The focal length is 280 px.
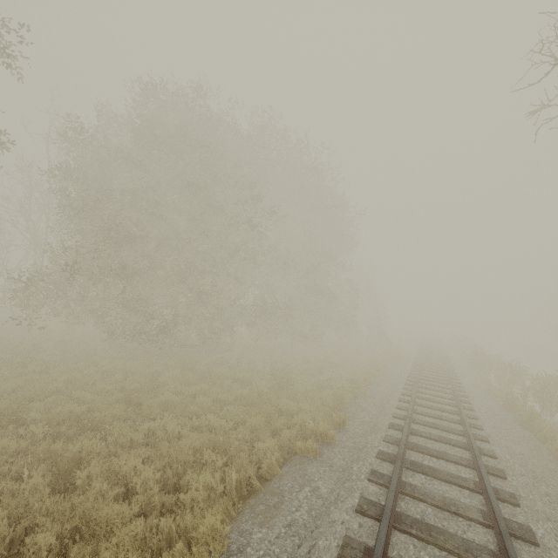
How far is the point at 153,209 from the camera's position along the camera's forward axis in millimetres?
14492

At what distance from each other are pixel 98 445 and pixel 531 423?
1358 cm

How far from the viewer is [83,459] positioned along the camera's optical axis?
542 centimetres

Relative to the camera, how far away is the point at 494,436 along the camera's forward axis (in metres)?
8.23

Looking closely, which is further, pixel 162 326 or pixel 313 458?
pixel 162 326

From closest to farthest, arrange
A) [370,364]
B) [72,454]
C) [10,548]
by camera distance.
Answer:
[10,548]
[72,454]
[370,364]

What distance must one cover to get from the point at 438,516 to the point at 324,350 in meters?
16.7

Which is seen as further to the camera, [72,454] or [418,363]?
[418,363]

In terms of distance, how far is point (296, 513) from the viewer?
14.9ft

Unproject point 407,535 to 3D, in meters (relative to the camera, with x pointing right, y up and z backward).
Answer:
(1.90, -3.80, -4.12)

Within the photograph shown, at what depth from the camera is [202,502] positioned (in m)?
4.79

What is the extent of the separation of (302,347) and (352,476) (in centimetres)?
1680

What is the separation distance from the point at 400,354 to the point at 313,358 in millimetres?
10685

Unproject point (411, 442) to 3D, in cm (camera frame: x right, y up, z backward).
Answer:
(334, -414, -706)

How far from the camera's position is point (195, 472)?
18.7 feet

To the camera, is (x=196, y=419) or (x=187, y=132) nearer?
(x=196, y=419)

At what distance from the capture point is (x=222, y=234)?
16516mm

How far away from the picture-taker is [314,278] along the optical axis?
930 inches

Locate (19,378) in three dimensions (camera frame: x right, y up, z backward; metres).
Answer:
(-9.03, -3.47, -9.71)

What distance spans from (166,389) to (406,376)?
12.2 m

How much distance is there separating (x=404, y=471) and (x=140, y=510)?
5153 mm

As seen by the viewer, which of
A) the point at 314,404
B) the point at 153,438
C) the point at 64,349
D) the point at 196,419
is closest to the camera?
the point at 153,438

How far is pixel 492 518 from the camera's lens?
4578mm
